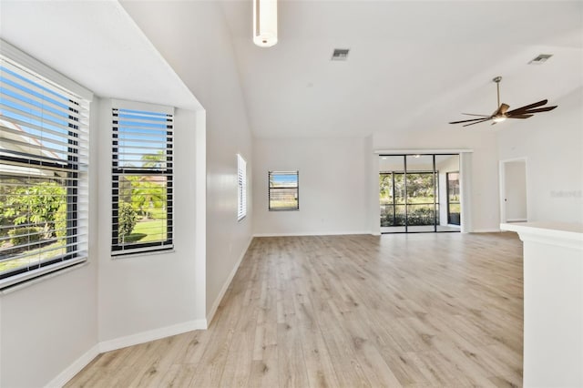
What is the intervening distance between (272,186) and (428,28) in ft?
17.5

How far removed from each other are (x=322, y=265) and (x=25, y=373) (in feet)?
11.7

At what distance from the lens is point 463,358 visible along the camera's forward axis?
70.0 inches

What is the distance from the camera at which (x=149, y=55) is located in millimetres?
1408

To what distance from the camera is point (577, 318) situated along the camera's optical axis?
1045 mm

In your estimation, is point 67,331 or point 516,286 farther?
point 516,286

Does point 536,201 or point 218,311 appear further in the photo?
point 536,201

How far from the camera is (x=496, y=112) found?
4777mm

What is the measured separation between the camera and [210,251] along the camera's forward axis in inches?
95.1

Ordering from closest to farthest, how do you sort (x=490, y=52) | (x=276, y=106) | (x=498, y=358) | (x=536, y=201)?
(x=498, y=358) → (x=490, y=52) → (x=276, y=106) → (x=536, y=201)

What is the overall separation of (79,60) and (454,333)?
330 cm

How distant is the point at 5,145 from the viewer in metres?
1.29

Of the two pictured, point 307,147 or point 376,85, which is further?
point 307,147

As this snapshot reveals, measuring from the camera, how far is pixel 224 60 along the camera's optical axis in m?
3.18

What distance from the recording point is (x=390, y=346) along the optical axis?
75.6 inches

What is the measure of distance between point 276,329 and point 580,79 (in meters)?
8.29

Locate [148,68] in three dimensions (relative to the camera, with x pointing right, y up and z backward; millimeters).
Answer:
(-889, 776, -1546)

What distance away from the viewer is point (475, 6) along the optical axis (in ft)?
9.52

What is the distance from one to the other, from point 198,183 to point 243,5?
2.24 meters

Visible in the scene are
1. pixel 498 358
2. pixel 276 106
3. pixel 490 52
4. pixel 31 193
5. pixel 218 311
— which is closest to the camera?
pixel 31 193

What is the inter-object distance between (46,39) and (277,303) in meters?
2.69

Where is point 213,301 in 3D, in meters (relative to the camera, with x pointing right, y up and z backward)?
(-0.78, -1.07, -2.49)

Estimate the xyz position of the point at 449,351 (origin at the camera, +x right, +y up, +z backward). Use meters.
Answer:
(1.18, -1.17, -1.86)
